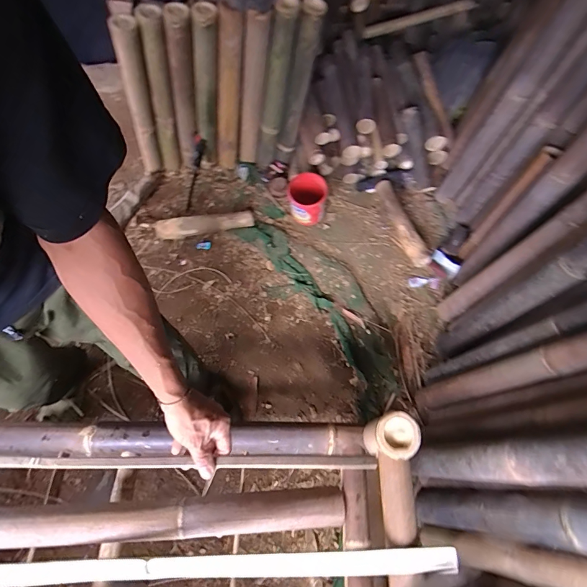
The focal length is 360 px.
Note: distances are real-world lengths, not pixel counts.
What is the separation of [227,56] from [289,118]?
30.0 cm

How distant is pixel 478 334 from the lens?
1.020m

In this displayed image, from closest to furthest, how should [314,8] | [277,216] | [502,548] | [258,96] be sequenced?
[502,548], [314,8], [258,96], [277,216]

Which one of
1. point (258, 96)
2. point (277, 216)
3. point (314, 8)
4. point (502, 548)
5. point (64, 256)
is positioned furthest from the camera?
point (277, 216)

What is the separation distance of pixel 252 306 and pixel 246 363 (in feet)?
0.673

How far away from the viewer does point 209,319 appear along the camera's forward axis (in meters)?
1.279

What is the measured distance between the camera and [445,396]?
101.6cm

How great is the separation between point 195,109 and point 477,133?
99.9 cm

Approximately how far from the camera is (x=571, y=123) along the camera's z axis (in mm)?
964

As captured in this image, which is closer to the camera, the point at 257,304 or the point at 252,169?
the point at 257,304

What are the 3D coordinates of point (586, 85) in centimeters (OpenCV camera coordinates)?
(75.7, -53.7, 94.1)

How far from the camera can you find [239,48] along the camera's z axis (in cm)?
110.7

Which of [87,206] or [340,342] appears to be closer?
[87,206]

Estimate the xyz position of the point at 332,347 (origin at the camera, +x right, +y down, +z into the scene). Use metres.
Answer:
(0.133, 0.182, 1.229)

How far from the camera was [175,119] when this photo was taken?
1325 millimetres

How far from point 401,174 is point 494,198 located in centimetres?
37.0

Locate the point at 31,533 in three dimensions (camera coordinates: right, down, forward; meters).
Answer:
(-0.496, 0.455, 0.689)

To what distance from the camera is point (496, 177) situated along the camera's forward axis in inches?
48.67

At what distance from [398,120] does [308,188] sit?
1.590ft

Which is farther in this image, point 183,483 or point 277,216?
point 277,216

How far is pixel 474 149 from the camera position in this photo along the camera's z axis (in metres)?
1.312

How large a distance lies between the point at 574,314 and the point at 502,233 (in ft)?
1.493

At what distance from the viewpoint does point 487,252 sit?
3.819 feet
